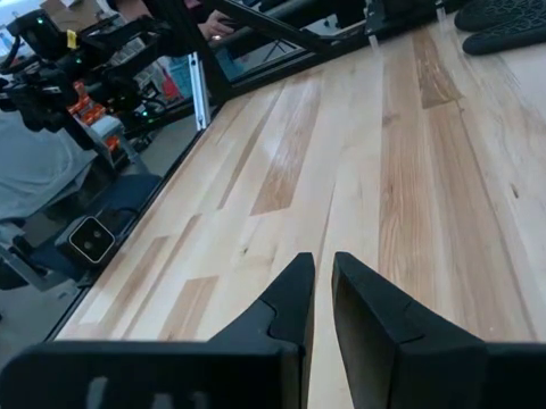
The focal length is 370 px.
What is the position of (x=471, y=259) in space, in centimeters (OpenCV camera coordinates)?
(12.5, 3.5, 22.8)

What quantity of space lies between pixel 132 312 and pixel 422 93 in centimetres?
37.9

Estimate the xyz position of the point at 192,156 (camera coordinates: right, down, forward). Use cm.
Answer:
(-12.7, -7.7, 59.9)

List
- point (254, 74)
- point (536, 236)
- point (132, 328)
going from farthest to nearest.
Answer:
1. point (254, 74)
2. point (132, 328)
3. point (536, 236)

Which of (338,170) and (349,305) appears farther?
(338,170)

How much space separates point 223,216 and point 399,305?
348 millimetres

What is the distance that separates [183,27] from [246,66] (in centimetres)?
21.1

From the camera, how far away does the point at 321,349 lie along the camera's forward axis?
234mm

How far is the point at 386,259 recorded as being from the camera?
0.260m

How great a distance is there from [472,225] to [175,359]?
0.837 feet

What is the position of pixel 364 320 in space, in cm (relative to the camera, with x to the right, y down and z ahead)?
(1.9, 2.4, 7.6)

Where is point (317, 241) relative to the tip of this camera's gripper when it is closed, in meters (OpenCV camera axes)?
(0.023, 0.011, 0.200)

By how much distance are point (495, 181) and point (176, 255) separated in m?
0.303

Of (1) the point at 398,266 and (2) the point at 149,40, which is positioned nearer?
(1) the point at 398,266

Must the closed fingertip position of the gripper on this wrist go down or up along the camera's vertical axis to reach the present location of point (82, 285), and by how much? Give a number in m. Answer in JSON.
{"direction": "down", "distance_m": 0.075}

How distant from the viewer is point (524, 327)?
184 mm

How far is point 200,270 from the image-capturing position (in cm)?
35.6

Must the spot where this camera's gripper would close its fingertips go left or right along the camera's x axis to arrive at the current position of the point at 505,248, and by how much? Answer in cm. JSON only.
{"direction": "right", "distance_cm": 12.8}

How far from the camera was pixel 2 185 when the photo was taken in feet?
4.394

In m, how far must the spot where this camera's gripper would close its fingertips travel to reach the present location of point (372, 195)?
0.222

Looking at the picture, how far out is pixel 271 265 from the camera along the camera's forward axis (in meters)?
0.314

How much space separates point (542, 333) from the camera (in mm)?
179

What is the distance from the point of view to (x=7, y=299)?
8.454 feet

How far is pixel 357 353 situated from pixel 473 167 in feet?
0.830

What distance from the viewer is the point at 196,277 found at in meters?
0.351

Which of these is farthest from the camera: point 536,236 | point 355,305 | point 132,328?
point 132,328

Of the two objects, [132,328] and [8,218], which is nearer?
[132,328]
